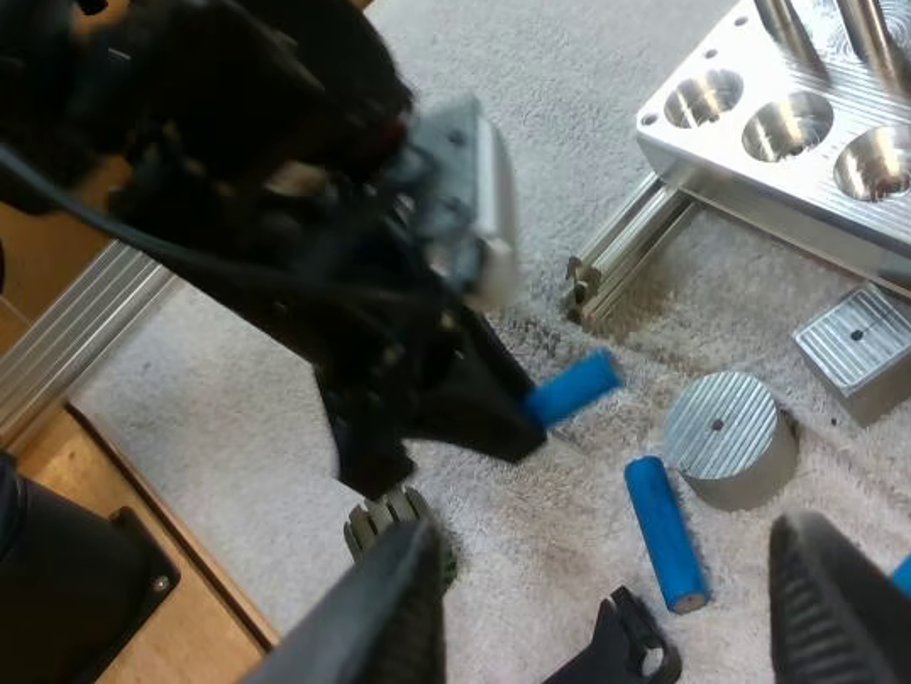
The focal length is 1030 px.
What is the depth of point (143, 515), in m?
0.594
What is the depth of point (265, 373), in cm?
61.3
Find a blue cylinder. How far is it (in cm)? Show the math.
Pixel: (664, 530)
Edge pixels: (638, 460), (691, 610)
Size in pixels = √((691 − 638)² + (610 − 460)²) = 159 px
Actual size ≈ 6.5 cm
Depth = focal length × actual size ÷ size in pixels = 1030 × 6.5 ÷ 159 = 42.1 cm
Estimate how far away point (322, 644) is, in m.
0.081
